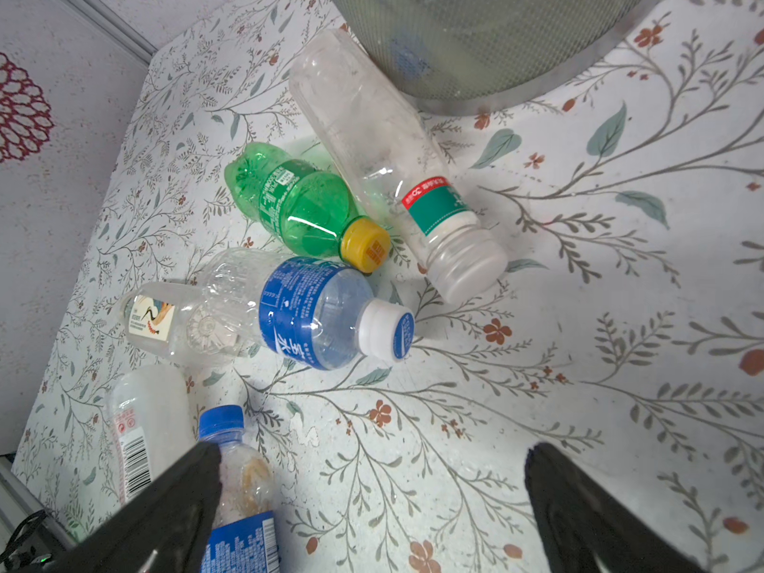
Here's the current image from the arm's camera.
[request] Would denying that the white cap seen at 387,321 is to the left of the blue cap seen at 221,419 be a mistake?
[reply] no
[request] From the viewpoint of someone looking back toward the camera, is the blue cap seen at 221,419 right of the white cap seen at 387,321?
[reply] yes
